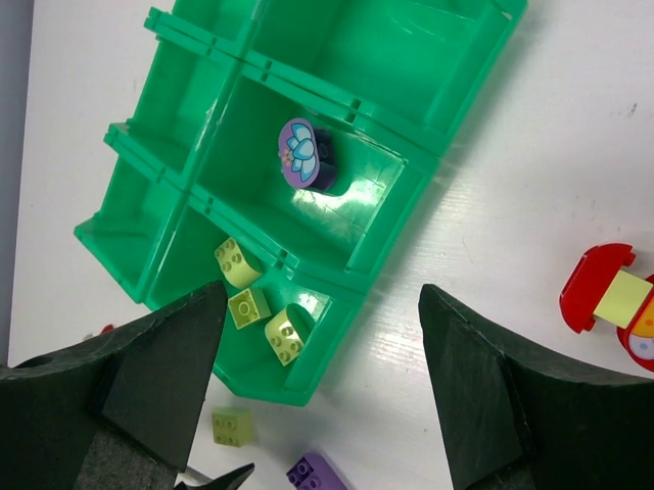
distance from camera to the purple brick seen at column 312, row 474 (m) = 0.365
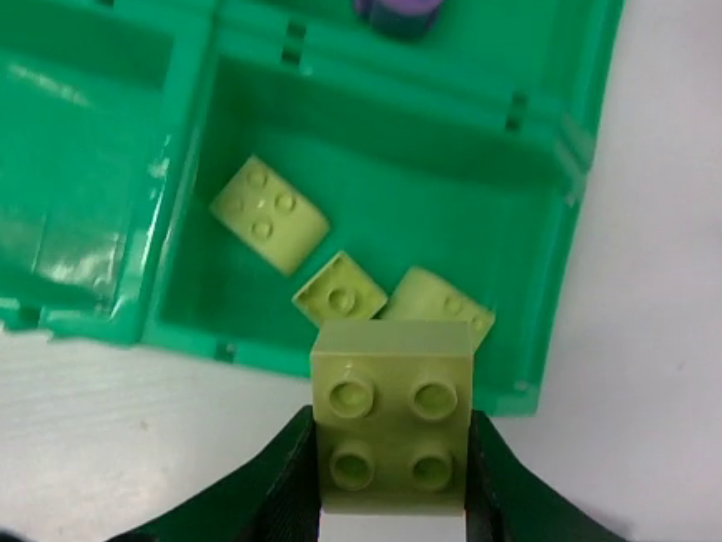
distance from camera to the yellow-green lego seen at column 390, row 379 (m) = 0.126
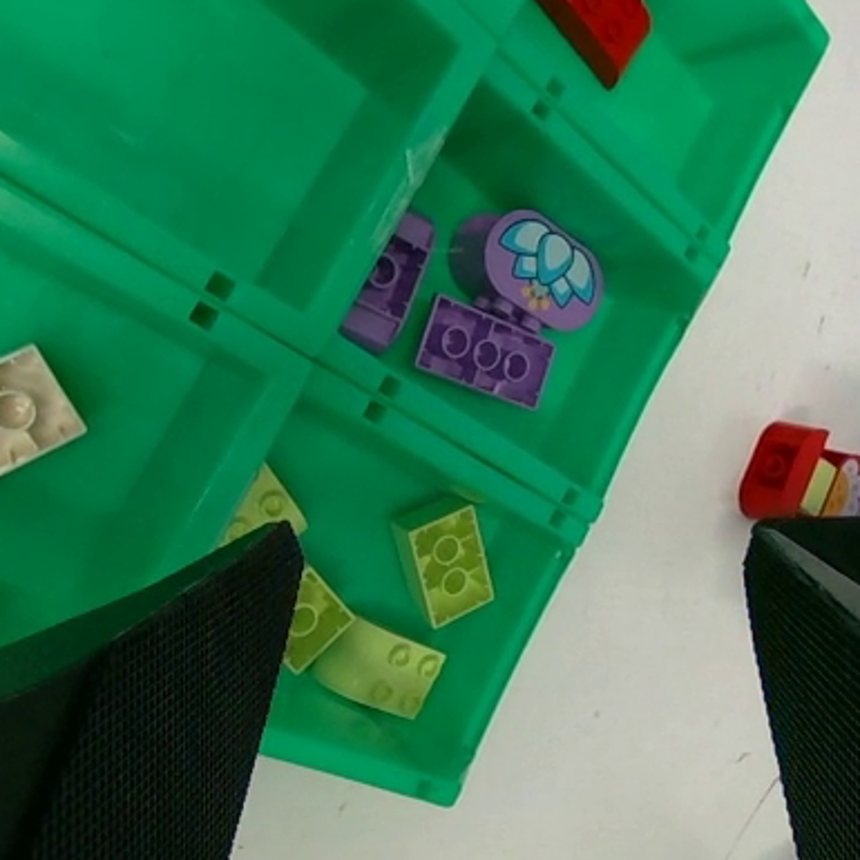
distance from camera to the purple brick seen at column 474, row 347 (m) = 0.364
